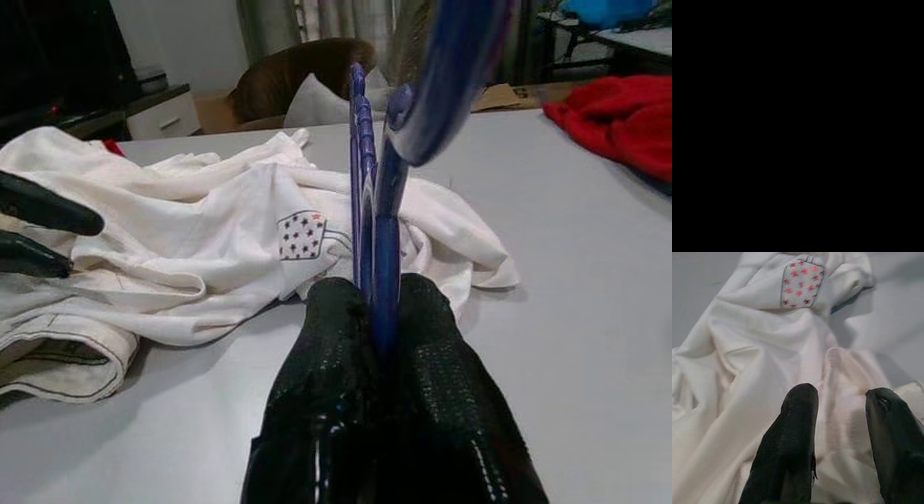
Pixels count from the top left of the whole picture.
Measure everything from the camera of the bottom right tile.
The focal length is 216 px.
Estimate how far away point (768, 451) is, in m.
0.062
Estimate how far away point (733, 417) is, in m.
0.123
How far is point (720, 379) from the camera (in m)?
0.165
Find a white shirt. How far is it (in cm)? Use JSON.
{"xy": [748, 373], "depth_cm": 14.6}
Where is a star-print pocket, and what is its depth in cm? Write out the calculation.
Pixel: (801, 284)
Endpoints: (782, 280), (821, 283)
Size in pixels = √((821 − 782)² + (283 − 280)²) = 39 px
Physical size ≈ 3.5 cm
Depth = focal length × physical size / size in pixels = 216 × 3.5 / 39 = 19.4 cm
